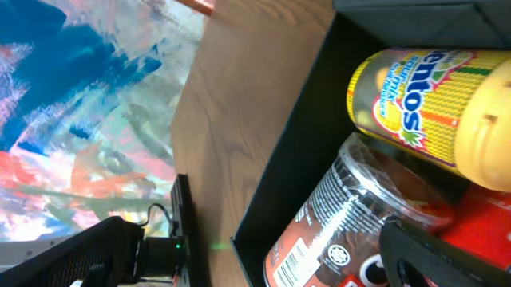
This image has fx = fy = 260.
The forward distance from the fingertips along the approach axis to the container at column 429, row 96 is 4.0 cm.
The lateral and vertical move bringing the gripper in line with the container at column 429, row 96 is 7.8 cm right and 4.3 cm up.
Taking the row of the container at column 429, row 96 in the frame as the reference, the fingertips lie below it.
